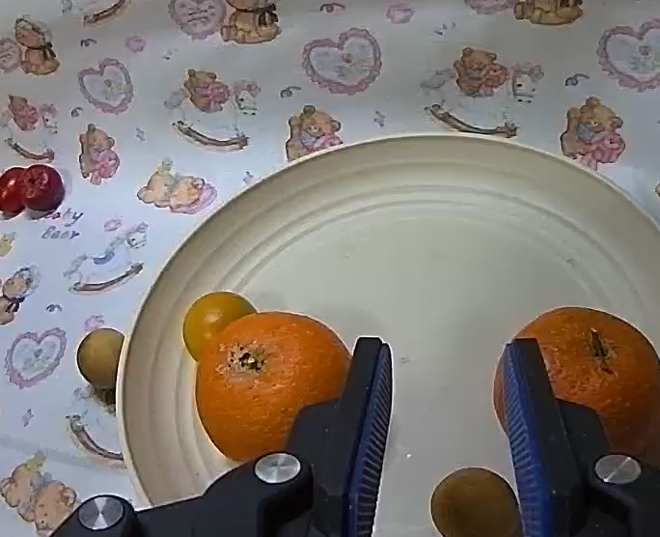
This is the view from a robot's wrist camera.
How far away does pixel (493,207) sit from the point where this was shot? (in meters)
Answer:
Looks like 0.233 m.
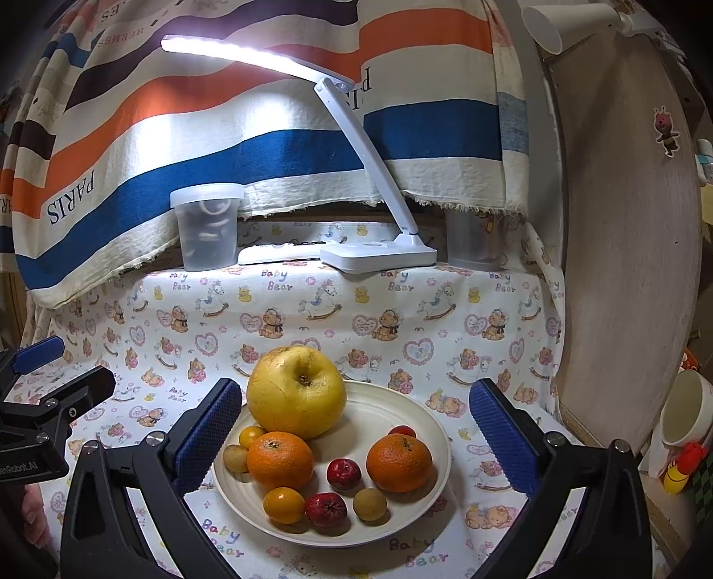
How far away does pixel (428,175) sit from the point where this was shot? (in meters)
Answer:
Looks like 0.260 m.
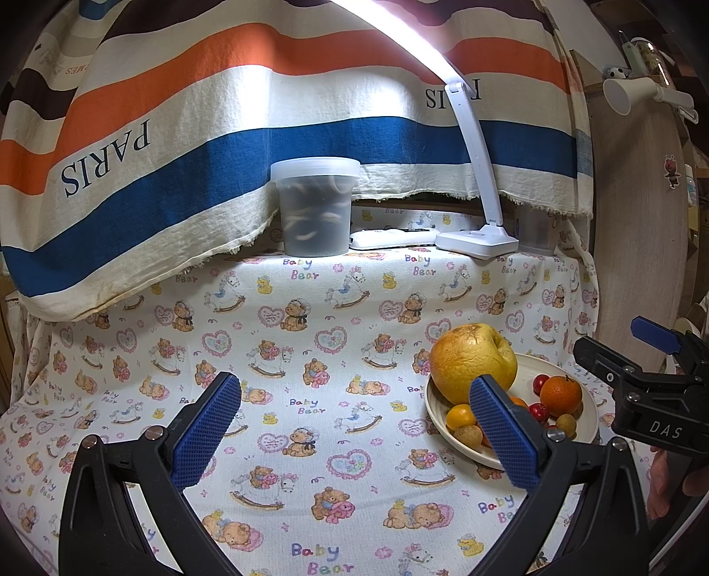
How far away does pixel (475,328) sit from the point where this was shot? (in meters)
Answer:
Looks like 0.238 m.
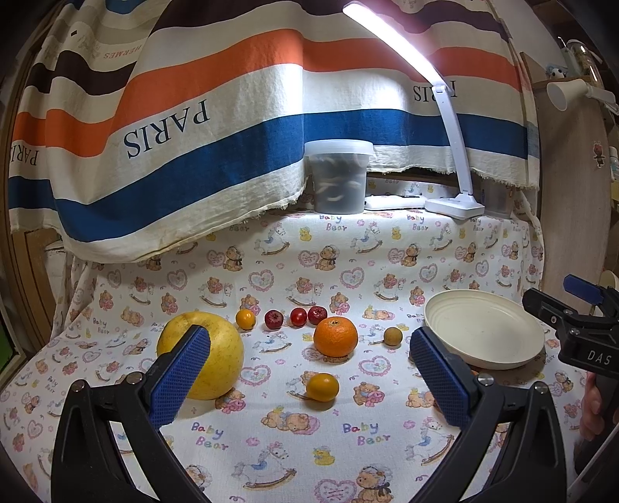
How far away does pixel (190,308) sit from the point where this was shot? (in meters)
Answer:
Looks like 0.329 m.
